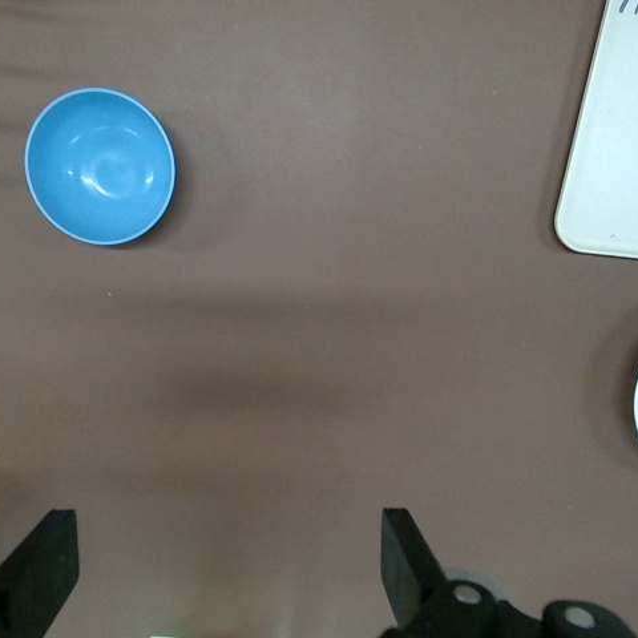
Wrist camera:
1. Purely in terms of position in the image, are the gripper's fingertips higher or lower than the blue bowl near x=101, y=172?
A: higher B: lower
B
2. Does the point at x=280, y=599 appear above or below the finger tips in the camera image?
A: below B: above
A
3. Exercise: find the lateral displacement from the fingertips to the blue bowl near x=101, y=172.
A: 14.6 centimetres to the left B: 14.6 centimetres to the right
A
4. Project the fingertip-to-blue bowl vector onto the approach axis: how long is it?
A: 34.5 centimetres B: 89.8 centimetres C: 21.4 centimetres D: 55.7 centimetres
A
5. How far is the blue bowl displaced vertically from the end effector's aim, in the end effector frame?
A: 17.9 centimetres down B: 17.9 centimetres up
B
